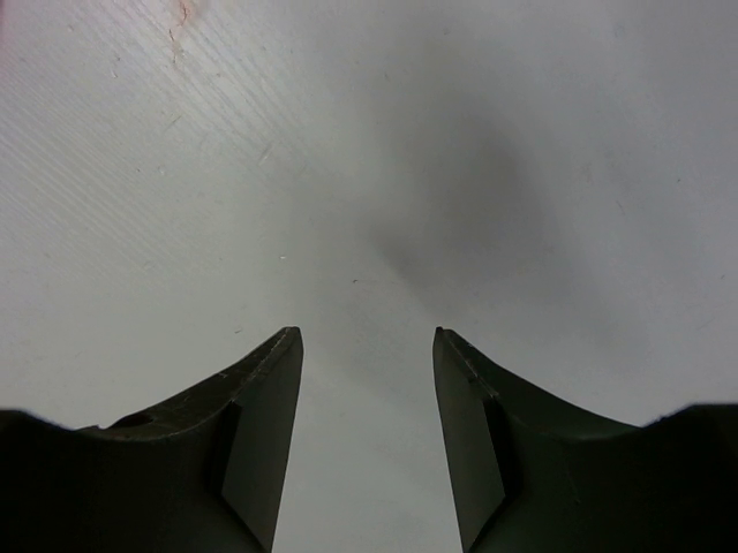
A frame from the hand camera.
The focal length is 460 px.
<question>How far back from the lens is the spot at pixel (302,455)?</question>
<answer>The depth is 11.2 inches.</answer>
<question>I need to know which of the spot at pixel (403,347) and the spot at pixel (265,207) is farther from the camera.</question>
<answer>The spot at pixel (403,347), I'd say.</answer>
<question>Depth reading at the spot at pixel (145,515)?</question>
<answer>2.2 inches or so.</answer>
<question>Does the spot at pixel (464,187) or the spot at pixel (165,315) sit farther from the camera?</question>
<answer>I think the spot at pixel (165,315).</answer>
